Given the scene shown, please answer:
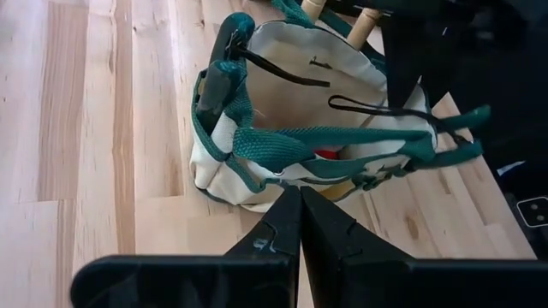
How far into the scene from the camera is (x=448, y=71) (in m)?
0.246

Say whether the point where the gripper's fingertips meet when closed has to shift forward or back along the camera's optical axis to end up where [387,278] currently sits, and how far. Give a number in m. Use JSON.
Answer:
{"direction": "back", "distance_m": 0.069}

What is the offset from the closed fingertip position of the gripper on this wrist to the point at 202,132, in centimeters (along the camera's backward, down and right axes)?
(-8.0, -3.6, -6.0)

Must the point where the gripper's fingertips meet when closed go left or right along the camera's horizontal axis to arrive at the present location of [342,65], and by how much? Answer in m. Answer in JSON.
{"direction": "right", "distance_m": 0.050}

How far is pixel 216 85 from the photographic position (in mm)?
162

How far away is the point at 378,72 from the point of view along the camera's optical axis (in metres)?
0.251

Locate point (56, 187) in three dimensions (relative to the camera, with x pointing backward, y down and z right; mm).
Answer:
(-230, 26, -184)

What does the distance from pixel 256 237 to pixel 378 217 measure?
0.324 metres

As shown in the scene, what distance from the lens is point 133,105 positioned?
288mm

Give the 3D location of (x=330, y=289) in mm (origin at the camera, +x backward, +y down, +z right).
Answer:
(-68, 33, 14)

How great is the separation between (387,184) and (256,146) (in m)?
0.287

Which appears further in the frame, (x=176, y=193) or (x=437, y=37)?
(x=176, y=193)

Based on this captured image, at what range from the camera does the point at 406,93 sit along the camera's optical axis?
240mm

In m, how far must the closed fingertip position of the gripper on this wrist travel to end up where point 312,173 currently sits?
0.073

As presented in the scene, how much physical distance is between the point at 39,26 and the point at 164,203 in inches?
8.92

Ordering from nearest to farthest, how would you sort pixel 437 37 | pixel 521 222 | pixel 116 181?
pixel 437 37 → pixel 116 181 → pixel 521 222

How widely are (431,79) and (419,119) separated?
0.047 metres

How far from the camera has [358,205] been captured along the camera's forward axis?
1.149ft

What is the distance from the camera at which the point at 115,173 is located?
253 millimetres

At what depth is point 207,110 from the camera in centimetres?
17.9

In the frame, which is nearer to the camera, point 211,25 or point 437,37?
point 437,37

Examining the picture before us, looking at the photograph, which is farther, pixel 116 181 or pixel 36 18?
pixel 36 18

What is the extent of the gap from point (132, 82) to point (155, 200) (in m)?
0.135

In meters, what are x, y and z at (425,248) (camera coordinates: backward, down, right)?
(-0.364, 0.122, 0.198)

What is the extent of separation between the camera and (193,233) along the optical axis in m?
0.258

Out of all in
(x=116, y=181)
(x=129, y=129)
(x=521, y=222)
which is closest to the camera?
(x=116, y=181)

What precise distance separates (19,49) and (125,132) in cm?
12.7
